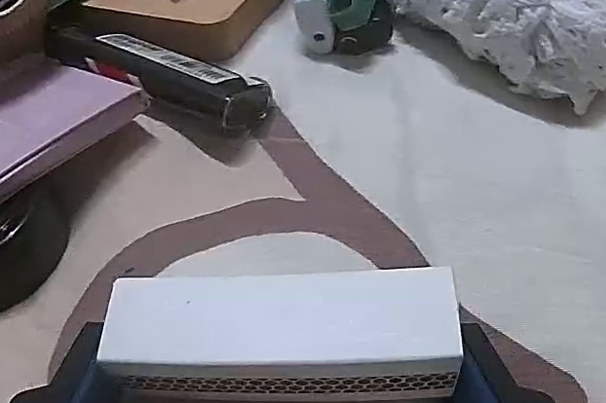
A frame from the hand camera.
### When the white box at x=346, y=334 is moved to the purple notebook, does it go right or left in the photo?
left

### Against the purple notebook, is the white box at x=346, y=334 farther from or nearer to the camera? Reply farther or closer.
closer

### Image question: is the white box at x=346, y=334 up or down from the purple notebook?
down

